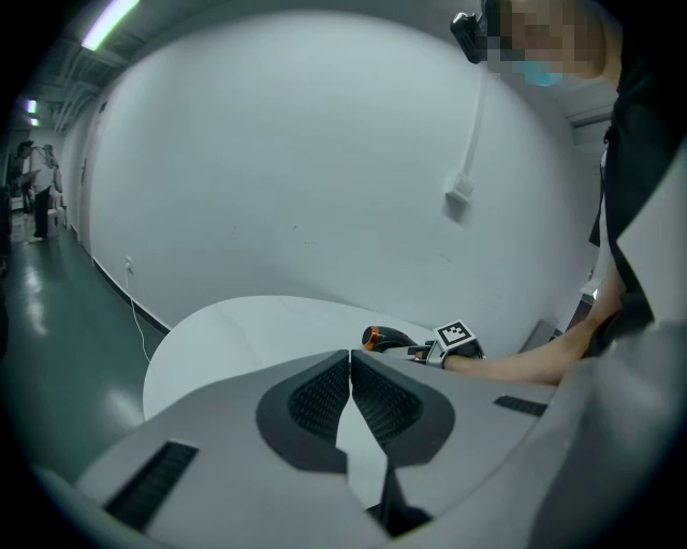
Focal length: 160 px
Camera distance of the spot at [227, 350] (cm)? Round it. 28
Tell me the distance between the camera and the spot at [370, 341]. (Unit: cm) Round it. 37
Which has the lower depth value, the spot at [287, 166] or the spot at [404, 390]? spot at [404, 390]
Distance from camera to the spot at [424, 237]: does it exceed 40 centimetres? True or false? true
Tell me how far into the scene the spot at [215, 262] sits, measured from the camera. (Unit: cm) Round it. 61
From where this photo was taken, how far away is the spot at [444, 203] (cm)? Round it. 54
